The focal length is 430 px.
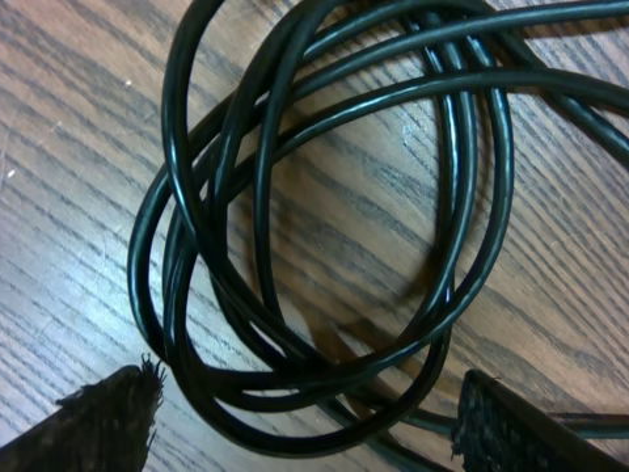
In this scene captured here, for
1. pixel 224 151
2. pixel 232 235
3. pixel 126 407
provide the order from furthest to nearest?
pixel 232 235 → pixel 224 151 → pixel 126 407

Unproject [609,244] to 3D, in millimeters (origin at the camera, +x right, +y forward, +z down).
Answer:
(85, 122, 2)

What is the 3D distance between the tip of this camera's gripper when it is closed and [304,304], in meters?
0.036

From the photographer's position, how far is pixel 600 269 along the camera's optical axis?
0.123 m

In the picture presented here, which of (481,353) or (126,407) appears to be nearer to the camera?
(126,407)

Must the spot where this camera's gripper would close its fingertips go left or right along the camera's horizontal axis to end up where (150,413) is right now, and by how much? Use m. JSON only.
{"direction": "left", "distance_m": 0.035}

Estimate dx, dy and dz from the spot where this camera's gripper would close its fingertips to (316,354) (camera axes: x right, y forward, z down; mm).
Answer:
(1, 23, -2)

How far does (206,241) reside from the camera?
0.326 ft

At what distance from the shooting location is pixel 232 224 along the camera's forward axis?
12.3 centimetres

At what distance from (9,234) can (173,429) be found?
80 millimetres

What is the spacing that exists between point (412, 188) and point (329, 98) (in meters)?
0.034

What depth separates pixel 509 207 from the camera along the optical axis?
0.369 feet

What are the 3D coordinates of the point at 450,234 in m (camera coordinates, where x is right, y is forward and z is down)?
(0.037, 0.116, -0.001)

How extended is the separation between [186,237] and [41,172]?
0.052m

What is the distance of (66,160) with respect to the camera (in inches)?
4.76

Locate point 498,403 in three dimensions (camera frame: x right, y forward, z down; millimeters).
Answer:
(33, 77, 30)

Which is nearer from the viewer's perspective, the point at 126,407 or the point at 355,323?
the point at 126,407

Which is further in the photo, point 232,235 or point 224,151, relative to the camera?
point 232,235

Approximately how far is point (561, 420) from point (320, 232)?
9.7 centimetres

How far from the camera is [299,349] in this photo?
0.115 meters

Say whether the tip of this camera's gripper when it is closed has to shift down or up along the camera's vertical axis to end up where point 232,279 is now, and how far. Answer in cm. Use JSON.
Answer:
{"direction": "up", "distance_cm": 2.4}

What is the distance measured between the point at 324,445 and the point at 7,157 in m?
0.123

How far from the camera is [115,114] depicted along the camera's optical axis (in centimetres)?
11.8

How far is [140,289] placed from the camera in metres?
0.113

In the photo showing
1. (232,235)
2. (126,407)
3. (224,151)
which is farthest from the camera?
(232,235)

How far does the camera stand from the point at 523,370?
0.131 metres

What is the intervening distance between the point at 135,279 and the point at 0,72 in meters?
0.070
